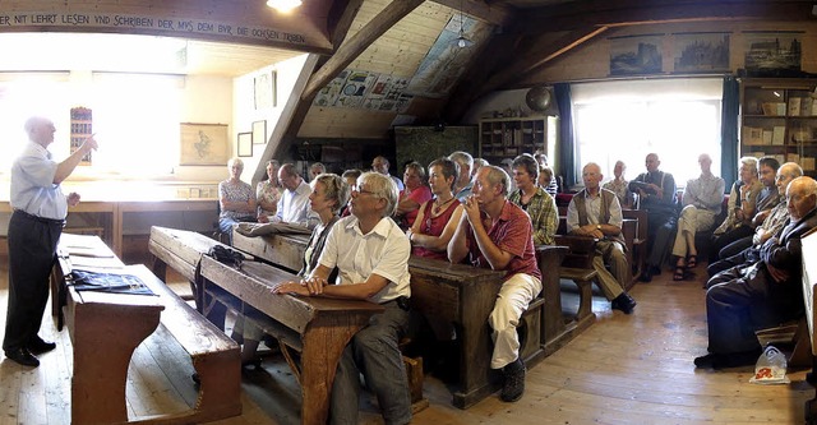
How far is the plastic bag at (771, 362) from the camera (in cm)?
368.0
